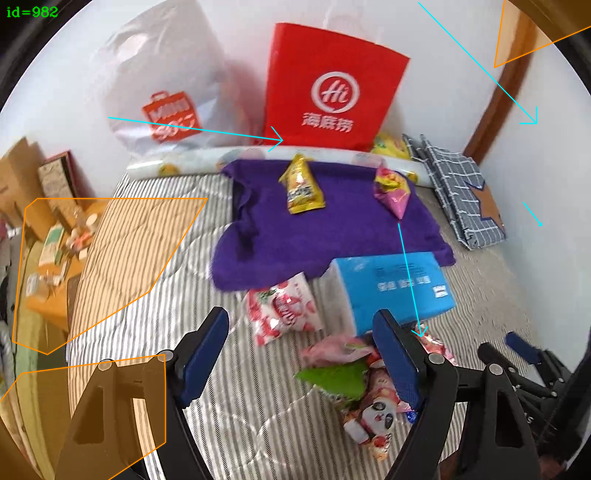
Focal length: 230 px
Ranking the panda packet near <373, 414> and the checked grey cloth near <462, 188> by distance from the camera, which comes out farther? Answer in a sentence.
Out of the panda packet near <373, 414> and the checked grey cloth near <462, 188>, the one further from the camera is the checked grey cloth.
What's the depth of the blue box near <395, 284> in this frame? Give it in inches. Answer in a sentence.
Looking through the camera, the blue box near <395, 284> is about 9.1 inches away.
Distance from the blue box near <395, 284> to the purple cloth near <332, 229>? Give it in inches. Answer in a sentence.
A string stretched from the purple cloth near <332, 229> to the blue box near <395, 284> would measure 5.5 inches.
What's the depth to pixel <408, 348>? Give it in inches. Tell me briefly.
In camera coordinates, pixel <408, 348> has a depth of 3.0 inches.
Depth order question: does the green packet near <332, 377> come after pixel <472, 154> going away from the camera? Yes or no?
No
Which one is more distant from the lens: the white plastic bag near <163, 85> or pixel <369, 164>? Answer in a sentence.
Of the white plastic bag near <163, 85> and pixel <369, 164>, the camera is farther from pixel <369, 164>.
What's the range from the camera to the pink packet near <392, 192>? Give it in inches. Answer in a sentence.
The z-distance from the camera to the pink packet near <392, 192> is 13.8 inches.
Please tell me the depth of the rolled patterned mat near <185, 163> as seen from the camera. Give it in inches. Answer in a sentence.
The rolled patterned mat near <185, 163> appears at a camera distance of 12.9 inches.
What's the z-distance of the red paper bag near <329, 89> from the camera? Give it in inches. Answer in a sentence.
The scene depth at the red paper bag near <329, 89> is 12.7 inches.
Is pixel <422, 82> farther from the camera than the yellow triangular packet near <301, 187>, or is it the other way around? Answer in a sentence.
Comparing the yellow triangular packet near <301, 187> and pixel <422, 82>, the more distant object is pixel <422, 82>.
